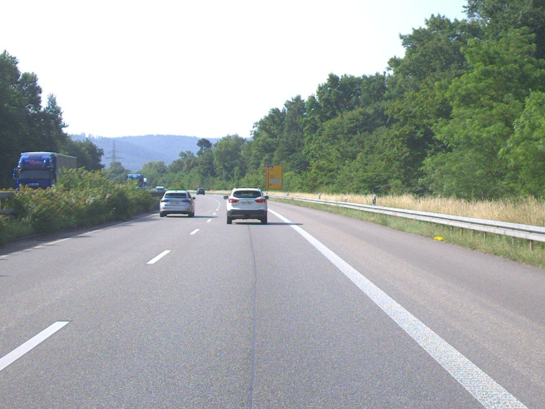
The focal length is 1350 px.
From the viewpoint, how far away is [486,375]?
11.3 meters

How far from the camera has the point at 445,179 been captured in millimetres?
75248

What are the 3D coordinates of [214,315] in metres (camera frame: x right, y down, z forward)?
(-0.70, 1.34, 16.32)

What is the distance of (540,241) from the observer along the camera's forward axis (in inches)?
1203

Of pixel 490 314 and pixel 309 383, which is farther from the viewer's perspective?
pixel 490 314

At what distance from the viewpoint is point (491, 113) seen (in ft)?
227

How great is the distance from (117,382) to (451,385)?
2646 millimetres

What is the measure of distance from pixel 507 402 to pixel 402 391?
849 millimetres

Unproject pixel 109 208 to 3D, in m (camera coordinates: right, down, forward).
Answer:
(-6.82, 0.16, 56.63)

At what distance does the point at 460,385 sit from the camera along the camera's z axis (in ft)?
35.1

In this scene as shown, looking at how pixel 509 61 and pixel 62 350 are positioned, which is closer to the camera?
pixel 62 350

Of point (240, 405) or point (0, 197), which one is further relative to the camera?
point (0, 197)

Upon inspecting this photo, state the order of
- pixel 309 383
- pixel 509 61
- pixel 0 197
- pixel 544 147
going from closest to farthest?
pixel 309 383, pixel 0 197, pixel 544 147, pixel 509 61

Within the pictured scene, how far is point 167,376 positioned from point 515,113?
60290mm

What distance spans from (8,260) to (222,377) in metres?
17.5

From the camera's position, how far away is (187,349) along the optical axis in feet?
42.1

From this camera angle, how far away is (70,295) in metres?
19.0

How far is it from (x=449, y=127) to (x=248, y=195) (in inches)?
804

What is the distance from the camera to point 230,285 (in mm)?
21246

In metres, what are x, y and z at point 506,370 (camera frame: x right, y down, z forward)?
(2.01, 1.42, 11.57)

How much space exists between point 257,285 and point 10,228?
14408 mm

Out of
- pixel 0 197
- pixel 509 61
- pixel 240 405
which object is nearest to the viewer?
pixel 240 405

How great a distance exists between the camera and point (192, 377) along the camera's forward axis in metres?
11.0
